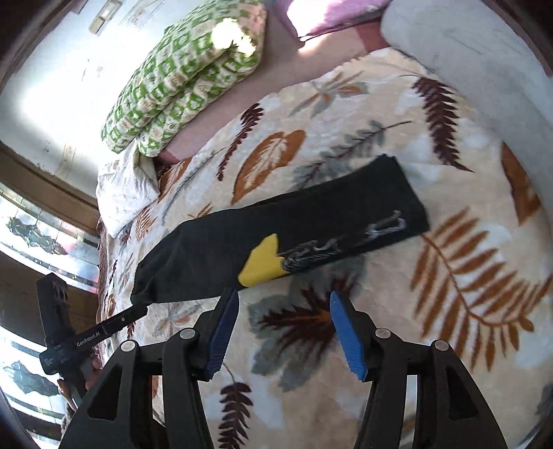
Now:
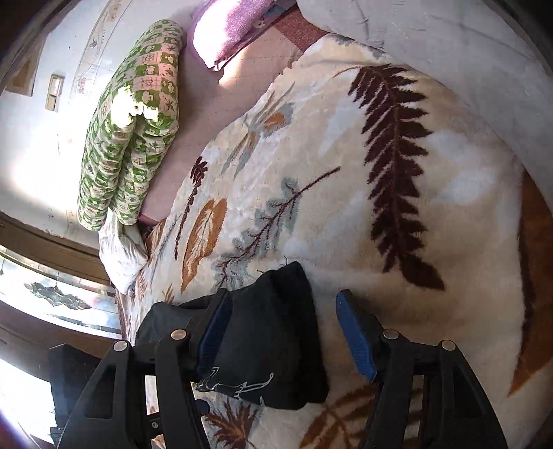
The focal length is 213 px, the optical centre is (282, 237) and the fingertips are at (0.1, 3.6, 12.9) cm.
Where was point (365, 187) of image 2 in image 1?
[427, 132]
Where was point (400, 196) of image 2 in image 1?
[446, 138]
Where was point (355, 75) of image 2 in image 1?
[416, 80]
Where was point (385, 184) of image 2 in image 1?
[438, 132]
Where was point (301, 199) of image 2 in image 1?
[386, 131]
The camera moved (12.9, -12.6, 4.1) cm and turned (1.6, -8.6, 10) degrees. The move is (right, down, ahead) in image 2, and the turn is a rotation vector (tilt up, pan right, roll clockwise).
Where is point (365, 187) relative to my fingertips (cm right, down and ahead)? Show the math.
Same point in image 1: (427, 132)
Lens distortion: too large to triangulate
Estimated depth ≈ 13.2 cm
Right of the camera ≈ 5.6 cm
Down from the camera ≈ -3.4 cm
From the fingertips = (right, down, depth) − fingertips = (5.6, -3.4, 13.2) − (0.1, 3.6, 12.9) = (5.5, -7.0, 0.3) cm
Between the fingers? no
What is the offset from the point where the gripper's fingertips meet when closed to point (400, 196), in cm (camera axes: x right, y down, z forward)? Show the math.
Same point in image 1: (446, 138)
Lens distortion: too large to triangulate
Estimated depth ≈ 11.3 cm
Right of the camera ≈ 7.1 cm
Down from the camera ≈ -2.5 cm
From the fingertips = (right, down, depth) − fingertips = (7.1, -2.5, 11.3) − (0.1, 3.6, 12.9) = (7.0, -6.1, -1.6) cm
Between the fingers? no
